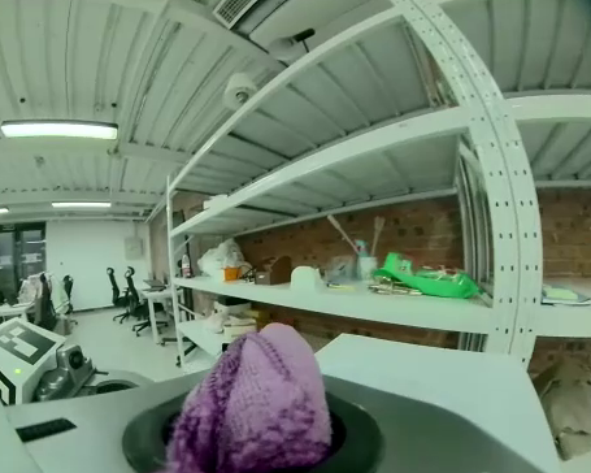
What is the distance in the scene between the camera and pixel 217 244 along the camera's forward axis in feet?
7.00

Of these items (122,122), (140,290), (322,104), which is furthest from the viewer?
(140,290)

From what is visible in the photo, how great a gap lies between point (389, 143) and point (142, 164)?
3.56 meters

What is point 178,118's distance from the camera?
6.386ft

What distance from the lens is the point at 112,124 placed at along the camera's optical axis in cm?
130.3

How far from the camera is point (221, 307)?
1.52 m

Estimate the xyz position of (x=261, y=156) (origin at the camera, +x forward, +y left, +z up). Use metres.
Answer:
(1.328, 0.218, 0.557)

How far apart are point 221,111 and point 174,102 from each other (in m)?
0.52

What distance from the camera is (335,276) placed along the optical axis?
2.478ft

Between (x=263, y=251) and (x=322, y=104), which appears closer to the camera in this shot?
(x=322, y=104)

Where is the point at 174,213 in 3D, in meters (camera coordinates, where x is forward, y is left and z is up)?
(1.730, 1.181, 0.264)

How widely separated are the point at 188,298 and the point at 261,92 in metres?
2.30

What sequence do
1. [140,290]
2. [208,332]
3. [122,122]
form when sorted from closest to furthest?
[208,332] → [122,122] → [140,290]

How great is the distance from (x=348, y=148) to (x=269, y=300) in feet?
1.80

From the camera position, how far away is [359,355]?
0.26 metres

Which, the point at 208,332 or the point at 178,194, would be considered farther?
the point at 178,194

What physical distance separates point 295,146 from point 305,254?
0.73m

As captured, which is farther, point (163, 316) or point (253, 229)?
point (163, 316)

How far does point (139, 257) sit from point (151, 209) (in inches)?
55.42

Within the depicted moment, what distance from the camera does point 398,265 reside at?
53.7 centimetres

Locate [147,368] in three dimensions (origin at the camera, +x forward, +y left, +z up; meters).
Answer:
(1.426, 1.567, -1.398)

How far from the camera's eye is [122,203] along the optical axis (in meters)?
3.70

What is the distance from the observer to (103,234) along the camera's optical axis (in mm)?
3722
